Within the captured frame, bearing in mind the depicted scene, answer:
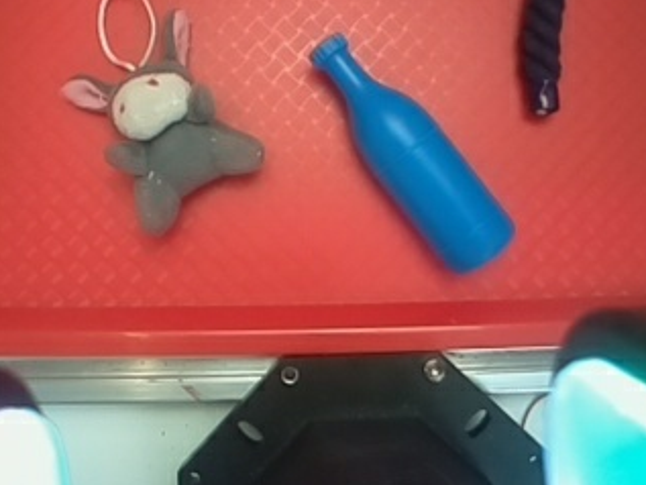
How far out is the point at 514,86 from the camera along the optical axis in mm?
296

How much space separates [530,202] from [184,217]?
15.3 centimetres

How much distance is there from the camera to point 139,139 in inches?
11.17

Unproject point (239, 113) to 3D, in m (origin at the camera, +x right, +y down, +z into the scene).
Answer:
(-0.037, -0.057, 0.294)

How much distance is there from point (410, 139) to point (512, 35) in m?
0.07

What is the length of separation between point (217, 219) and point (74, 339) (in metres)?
0.08

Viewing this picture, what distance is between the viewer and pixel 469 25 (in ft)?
0.97

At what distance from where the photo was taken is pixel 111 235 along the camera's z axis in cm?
29.4

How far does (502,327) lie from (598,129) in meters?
0.10

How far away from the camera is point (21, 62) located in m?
0.29

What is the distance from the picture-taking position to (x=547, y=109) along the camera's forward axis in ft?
0.95

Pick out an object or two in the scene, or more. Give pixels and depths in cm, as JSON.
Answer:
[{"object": "grey plush toy", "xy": [168, 135], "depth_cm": 28.1}, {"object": "blue bottle", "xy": [414, 159], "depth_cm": 27.8}]

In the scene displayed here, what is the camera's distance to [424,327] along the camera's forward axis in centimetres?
28.4

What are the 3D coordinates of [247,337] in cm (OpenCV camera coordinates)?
(-3.1, 3.9, 28.3)

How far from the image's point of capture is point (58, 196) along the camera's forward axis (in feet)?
0.96
